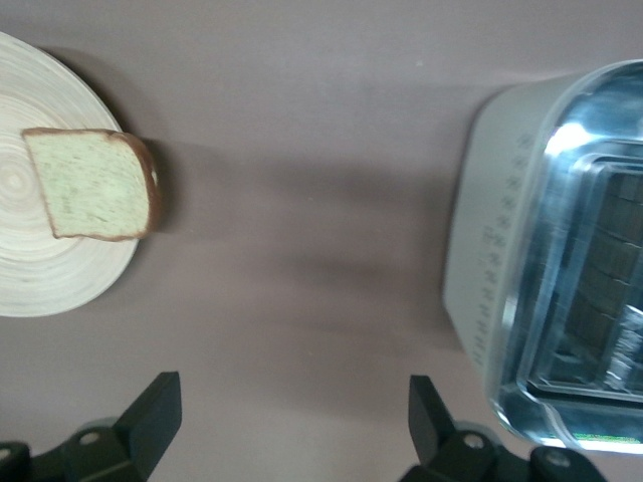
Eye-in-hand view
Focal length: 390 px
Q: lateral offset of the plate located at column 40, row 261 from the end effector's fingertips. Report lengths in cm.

32 cm left or so.

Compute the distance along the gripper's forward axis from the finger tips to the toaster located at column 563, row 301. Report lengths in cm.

Approx. 7 cm.

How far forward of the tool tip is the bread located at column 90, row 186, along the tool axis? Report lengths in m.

The bread located at column 90, row 186: 0.25 m.

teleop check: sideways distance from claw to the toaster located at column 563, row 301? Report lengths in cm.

My estimate is 16 cm right.

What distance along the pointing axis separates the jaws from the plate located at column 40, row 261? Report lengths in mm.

Approximately 288 mm.

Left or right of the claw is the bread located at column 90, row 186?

Left!

